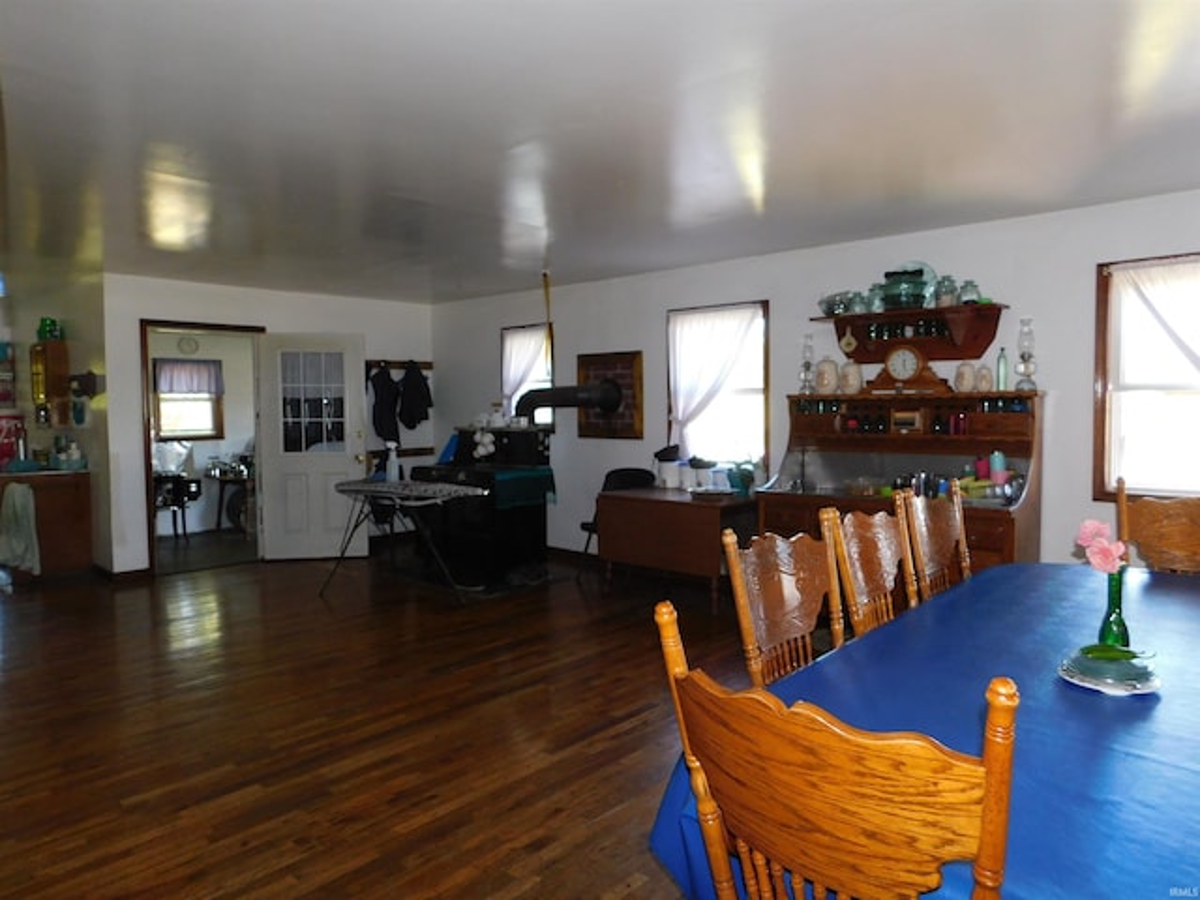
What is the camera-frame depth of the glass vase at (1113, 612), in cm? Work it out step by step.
Opposite edges: (1122, 567), (1121, 647)
True span across the view ≈ 17.8 cm
Span in pixels = √((1122 - 1121)² + (647 - 567)²) = 80 px
Focal length ≈ 810 px
Depth = focal length × true span / span in pixels = 810 × 17.8 / 80 = 180.2 cm
